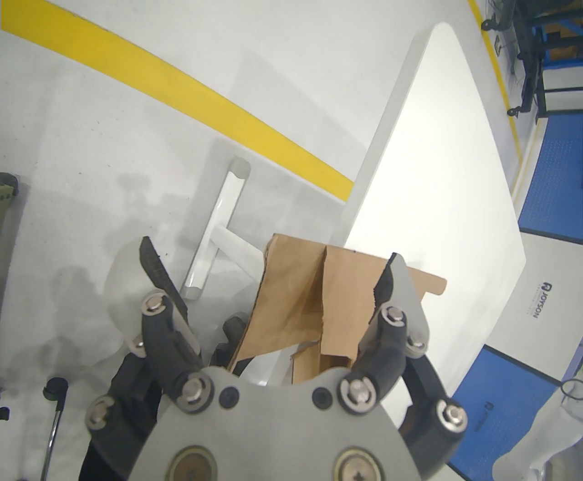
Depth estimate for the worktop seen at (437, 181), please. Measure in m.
0.197
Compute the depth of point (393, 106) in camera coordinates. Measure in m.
0.158
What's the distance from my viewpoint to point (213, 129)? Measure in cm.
64.5
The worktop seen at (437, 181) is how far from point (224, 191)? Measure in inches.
23.3
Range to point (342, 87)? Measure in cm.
83.7
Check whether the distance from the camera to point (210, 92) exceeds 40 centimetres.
yep
